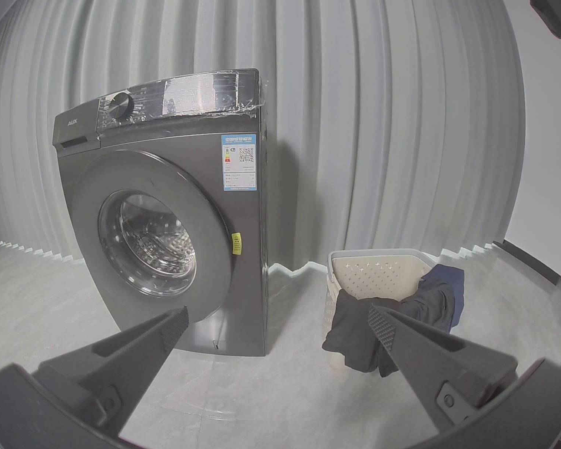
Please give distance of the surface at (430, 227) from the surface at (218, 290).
The surface at (218, 290) lies at a distance from the surface at (430, 227) of about 137.2 cm.
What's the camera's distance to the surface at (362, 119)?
Looking through the camera, the surface at (362, 119) is about 85.4 cm away.
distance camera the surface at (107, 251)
The surface at (107, 251) has a depth from the camera of 43.1 cm.
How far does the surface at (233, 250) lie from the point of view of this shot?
From the viewpoint of this photo, the surface at (233, 250) is 43.0 cm away.
